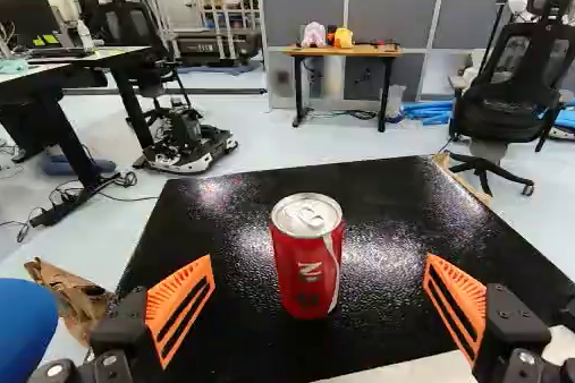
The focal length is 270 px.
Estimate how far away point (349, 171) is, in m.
0.457
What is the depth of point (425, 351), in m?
0.221
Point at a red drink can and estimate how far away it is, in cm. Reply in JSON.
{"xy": [303, 272], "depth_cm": 20.3}
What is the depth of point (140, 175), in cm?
202.3
